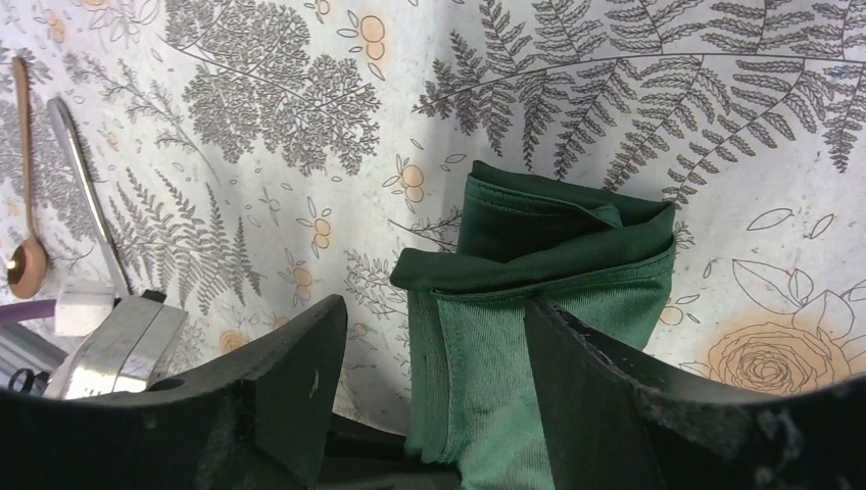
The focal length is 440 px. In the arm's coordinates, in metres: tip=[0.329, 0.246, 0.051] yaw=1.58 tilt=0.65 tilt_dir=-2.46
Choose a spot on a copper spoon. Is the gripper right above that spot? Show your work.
Copper spoon: at (28, 267)
Spot straight below the gripper: (456, 282)
Error right in the image: about -0.402 m
Error up in the image: about -0.074 m, ignoring height (the point only appears above the landing spot because of the viewpoint)
Image right, in the arm's axes = (cos(yaw), sin(yaw)) = (cos(1.58), sin(1.58)) = (-0.009, 1.000)
Image up, in the arm's axes = (-sin(yaw), cos(yaw)) = (-1.000, -0.009)
Move = error right * image right + error up * image up = -0.402 * (-0.009, 1.000) + (-0.074) * (-1.000, -0.009) = (0.078, -0.401) m
Goal = tip + move = (0.329, 0.246) + (0.078, -0.401) = (0.407, -0.155) m
Length of the move = sqrt(0.078^2 + (-0.401)^2) = 0.409 m
Lined up (within 0.02 m)? 0.409 >= 0.02, so no
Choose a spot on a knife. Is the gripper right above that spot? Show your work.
Knife: at (87, 200)
Spot straight below the gripper: (456, 282)
Error right in the image: about -0.284 m
Error up in the image: about -0.003 m
Image right, in the arm's axes = (cos(yaw), sin(yaw)) = (cos(1.58), sin(1.58)) = (-0.009, 1.000)
Image up, in the arm's axes = (-sin(yaw), cos(yaw)) = (-1.000, -0.009)
Move = error right * image right + error up * image up = -0.284 * (-0.009, 1.000) + (-0.003) * (-1.000, -0.009) = (0.006, -0.284) m
Goal = tip + move = (0.329, 0.246) + (0.006, -0.284) = (0.335, -0.038) m
Length of the move = sqrt(0.006^2 + (-0.284)^2) = 0.284 m
Lined up (within 0.02 m)? 0.284 >= 0.02, so no
